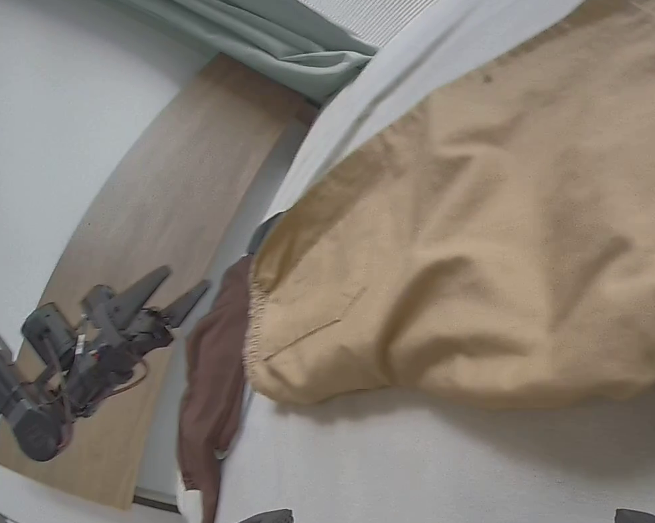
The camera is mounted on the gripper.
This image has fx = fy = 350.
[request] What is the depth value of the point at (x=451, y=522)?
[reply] 11 centimeters
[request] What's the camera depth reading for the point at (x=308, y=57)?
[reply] 119 centimeters
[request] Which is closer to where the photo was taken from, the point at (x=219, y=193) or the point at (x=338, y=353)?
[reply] the point at (x=338, y=353)
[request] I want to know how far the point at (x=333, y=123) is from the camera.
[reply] 93 centimeters
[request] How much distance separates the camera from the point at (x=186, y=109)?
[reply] 121 centimeters
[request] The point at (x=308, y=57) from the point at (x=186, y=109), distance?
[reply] 44 centimeters
